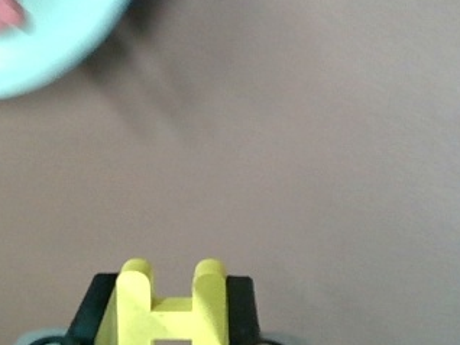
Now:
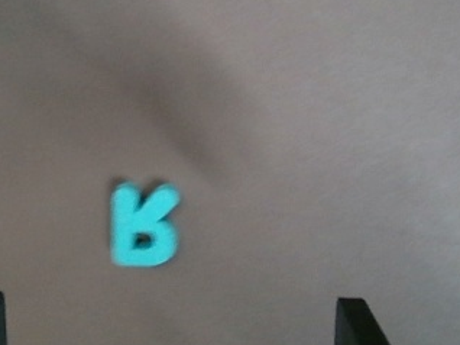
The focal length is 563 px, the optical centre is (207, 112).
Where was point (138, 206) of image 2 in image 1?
out of view
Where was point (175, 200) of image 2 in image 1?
out of view
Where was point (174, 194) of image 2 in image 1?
out of view
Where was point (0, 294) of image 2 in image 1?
on the gripper
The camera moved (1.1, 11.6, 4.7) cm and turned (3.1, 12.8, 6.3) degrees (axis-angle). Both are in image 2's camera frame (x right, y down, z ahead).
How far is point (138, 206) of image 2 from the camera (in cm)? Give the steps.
Same point in image 1: out of view, so can't triangulate
Estimated depth ≈ 23.0 cm
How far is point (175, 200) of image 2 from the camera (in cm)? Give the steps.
Same point in image 1: out of view, so can't triangulate
Estimated depth ≈ 22.7 cm
